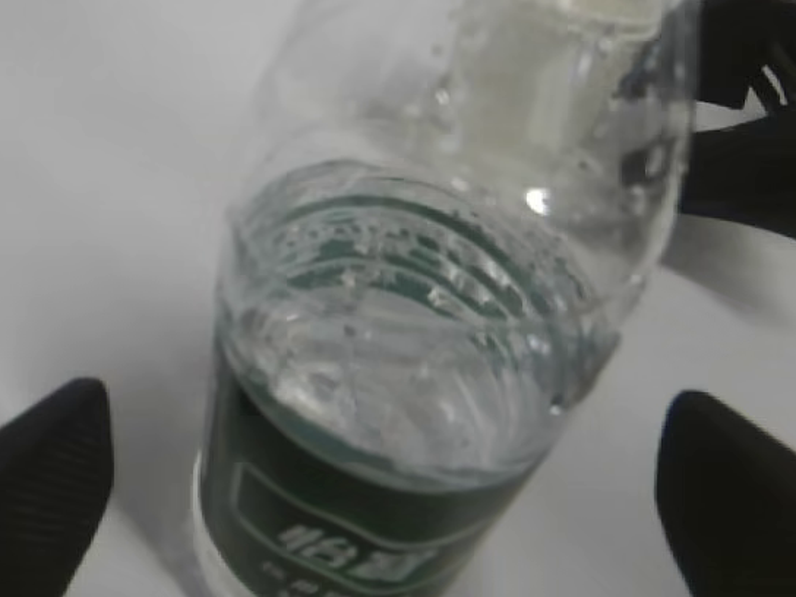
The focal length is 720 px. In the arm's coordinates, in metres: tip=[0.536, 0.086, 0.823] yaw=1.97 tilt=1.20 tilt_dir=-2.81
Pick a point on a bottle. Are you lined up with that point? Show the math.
Bottle: pixel (499, 192)
Where the gripper would land if lowered vertically: (343, 566)
Offset right in the picture: about 0.052 m
Offset up in the picture: about 0.140 m
Picture right, in the arm's axes = (cos(yaw), sin(yaw)) = (cos(1.97), sin(1.97)) = (-0.389, 0.921)
Picture up, in the arm's axes = (-sin(yaw), cos(yaw)) = (-0.921, -0.389)
Move = offset right * picture right + offset up * picture up = 0.052 * (-0.389, 0.921) + 0.140 * (-0.921, -0.389) = (-0.149, -0.007) m
Target = tip + move = (0.536, 0.086) + (-0.149, -0.007) = (0.387, 0.079) m
Distance to move = sqrt((-0.149)^2 + (-0.007)^2) = 0.149 m
Lined up (within 0.02 m)? 0.149 >= 0.02, so no
